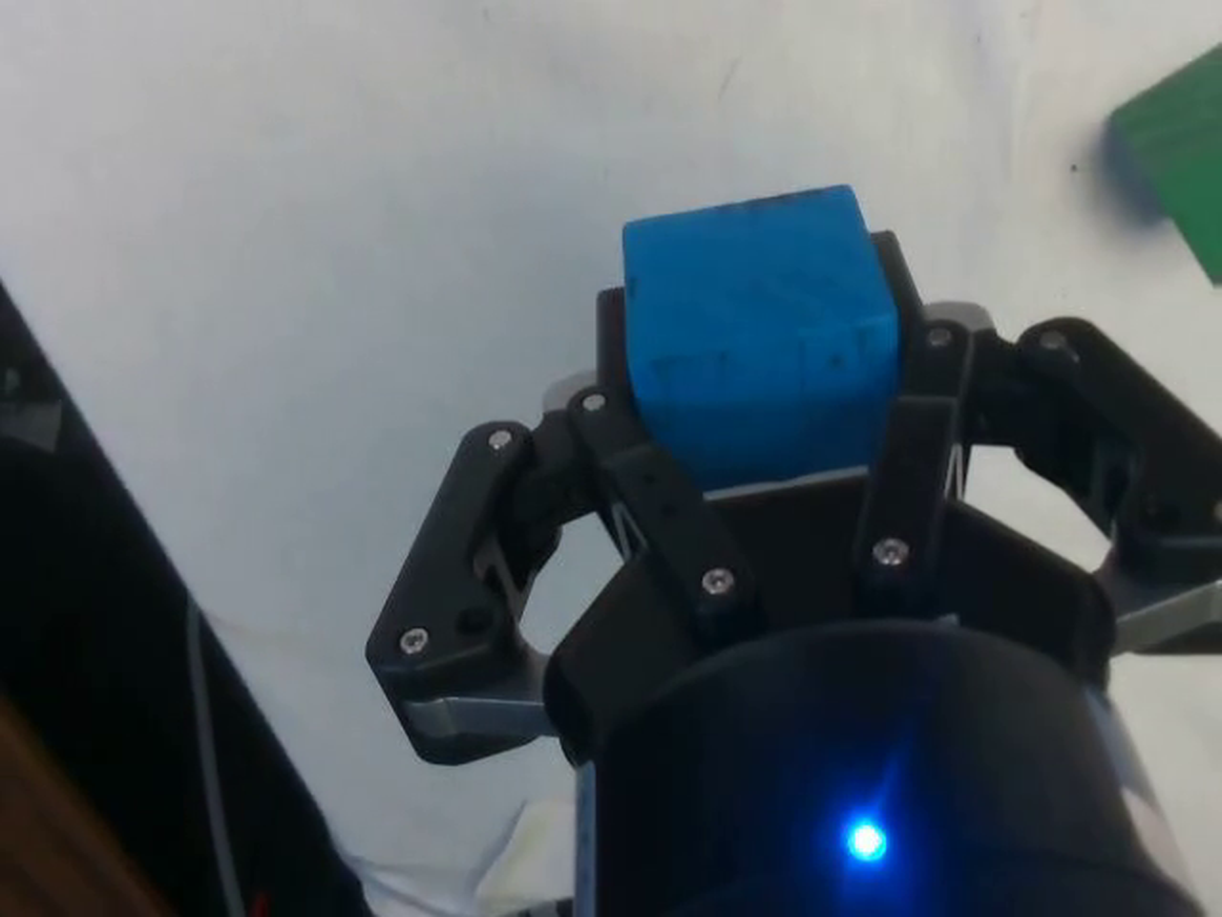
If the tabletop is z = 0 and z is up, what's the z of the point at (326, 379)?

0.000 m

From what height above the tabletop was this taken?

0.394 m

